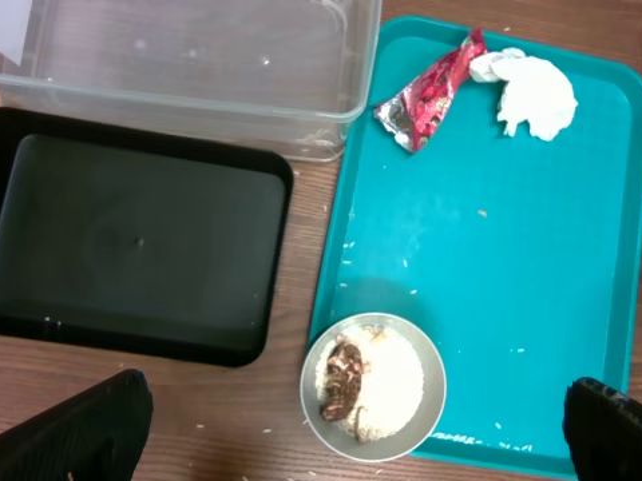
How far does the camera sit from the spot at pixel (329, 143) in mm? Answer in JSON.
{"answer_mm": 393}
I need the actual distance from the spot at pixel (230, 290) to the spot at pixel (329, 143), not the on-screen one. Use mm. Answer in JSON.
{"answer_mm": 161}
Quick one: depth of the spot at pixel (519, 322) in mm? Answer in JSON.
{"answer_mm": 401}
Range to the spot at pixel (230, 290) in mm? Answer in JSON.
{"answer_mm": 404}
